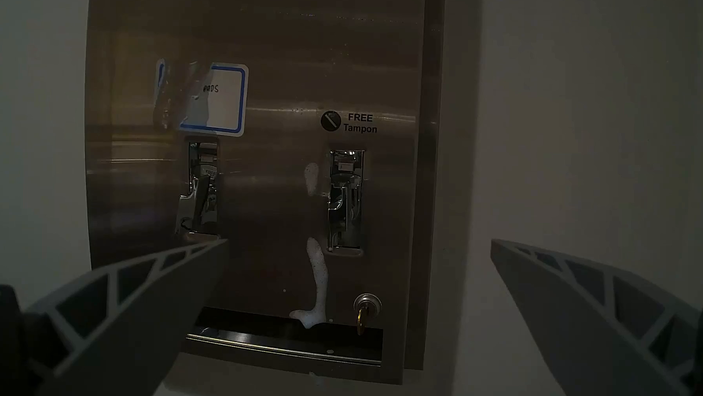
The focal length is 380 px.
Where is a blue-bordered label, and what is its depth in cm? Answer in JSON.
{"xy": [212, 97], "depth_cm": 31.3}
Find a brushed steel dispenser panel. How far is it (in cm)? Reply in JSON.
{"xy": [272, 0], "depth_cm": 30.1}
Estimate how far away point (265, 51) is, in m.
0.305
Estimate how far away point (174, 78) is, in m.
0.315
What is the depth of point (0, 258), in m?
0.420
